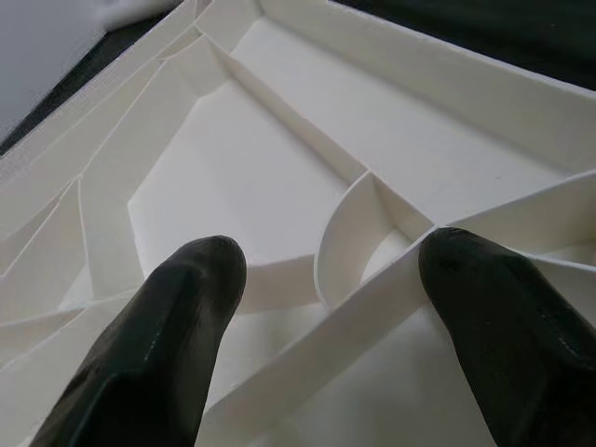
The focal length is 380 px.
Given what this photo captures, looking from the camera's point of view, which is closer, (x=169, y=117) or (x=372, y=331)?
(x=372, y=331)

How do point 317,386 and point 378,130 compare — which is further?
point 378,130

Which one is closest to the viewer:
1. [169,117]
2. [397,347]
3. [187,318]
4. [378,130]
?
[187,318]

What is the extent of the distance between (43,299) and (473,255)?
0.652 feet

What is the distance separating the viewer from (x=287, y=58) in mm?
215

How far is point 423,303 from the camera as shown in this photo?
0.340 ft

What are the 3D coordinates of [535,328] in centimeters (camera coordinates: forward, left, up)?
(6.1, -3.8, -1.7)

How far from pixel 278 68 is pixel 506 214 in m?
0.155

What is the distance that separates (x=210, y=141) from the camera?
0.689ft

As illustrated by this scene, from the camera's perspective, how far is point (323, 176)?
0.515ft

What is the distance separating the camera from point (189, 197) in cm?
19.2

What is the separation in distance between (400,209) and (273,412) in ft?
0.238

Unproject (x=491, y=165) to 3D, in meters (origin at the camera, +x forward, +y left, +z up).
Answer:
(0.122, -0.062, 0.018)

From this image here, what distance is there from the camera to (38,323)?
159mm

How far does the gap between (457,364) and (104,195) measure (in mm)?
185

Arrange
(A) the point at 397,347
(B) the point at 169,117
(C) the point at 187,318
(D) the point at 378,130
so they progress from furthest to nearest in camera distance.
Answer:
(B) the point at 169,117, (D) the point at 378,130, (A) the point at 397,347, (C) the point at 187,318

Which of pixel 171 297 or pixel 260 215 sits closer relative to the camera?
pixel 171 297

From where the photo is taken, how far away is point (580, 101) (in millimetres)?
101

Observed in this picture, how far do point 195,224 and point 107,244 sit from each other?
0.135 feet

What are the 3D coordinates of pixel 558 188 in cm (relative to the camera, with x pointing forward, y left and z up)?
(9.6, -6.5, 0.8)

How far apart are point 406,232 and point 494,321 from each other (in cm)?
5.3

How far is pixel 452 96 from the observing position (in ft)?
0.461

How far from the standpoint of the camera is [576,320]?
60 millimetres
